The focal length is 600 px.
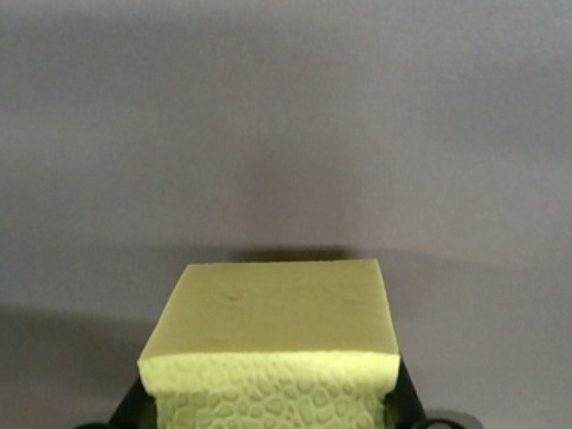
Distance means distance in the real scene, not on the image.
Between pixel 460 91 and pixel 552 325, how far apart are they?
90mm

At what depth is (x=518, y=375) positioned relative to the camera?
0.705ft

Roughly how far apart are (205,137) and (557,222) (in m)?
0.119

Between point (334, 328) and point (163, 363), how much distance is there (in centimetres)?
3.9

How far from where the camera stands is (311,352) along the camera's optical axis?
0.131 metres

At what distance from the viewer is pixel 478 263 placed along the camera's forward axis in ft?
0.659

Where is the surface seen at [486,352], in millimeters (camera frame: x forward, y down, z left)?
(213, 49, -71)

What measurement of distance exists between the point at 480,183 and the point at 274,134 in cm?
6.9

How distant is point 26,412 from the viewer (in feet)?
0.792

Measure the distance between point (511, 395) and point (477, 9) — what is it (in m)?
0.138

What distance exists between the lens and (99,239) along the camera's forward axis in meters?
0.211

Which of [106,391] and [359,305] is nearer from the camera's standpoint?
[359,305]

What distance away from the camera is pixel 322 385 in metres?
0.132

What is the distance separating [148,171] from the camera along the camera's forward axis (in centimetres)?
20.1

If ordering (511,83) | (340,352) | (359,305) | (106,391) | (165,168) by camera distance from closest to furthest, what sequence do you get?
(340,352)
(359,305)
(511,83)
(165,168)
(106,391)

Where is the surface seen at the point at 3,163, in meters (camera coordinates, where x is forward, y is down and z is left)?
(0.205, -0.017, 0.095)

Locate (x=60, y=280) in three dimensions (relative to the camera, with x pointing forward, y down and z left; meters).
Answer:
(0.219, 0.023, 0.080)

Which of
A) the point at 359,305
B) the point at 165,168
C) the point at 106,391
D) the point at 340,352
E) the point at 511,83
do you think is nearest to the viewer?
the point at 340,352

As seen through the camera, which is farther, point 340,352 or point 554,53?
point 554,53

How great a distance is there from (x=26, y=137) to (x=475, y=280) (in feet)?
0.522

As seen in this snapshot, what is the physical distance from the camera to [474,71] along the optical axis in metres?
0.178

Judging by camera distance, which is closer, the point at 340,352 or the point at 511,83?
the point at 340,352

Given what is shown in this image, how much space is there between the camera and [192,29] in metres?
0.183
